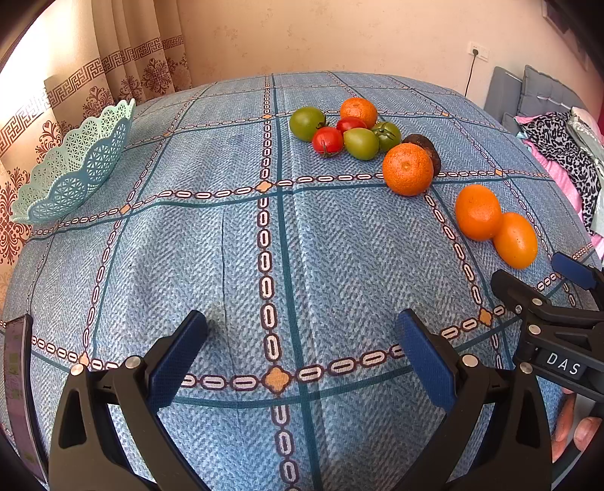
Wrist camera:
**Length of the straight line joining the surface at (299, 331) and the surface at (327, 220)? Roughly is fine.**
roughly 7 cm

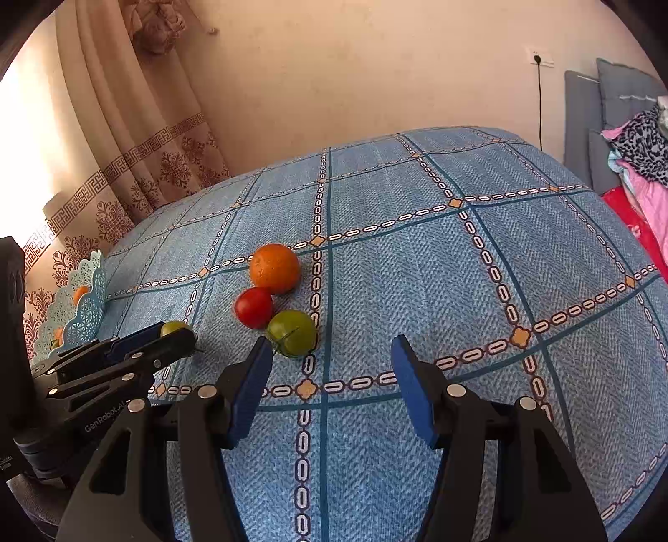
**Length of the straight line joining the surface at (135, 340) and the surface at (409, 402)? Roughly is fine.**
roughly 18 cm

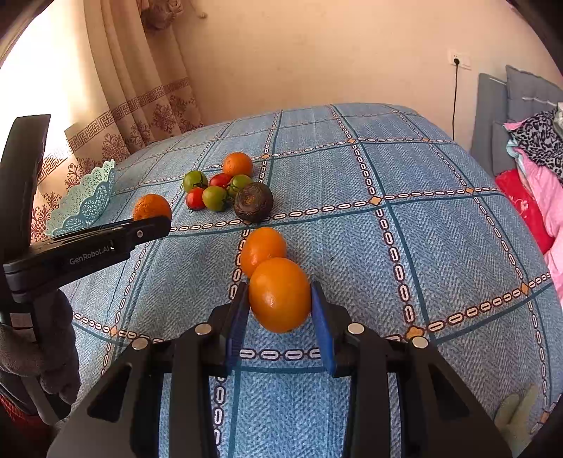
**Length of the straight line joining the surface at (371, 289) and the surface at (388, 90)? Roughly is fine.**
roughly 118 cm

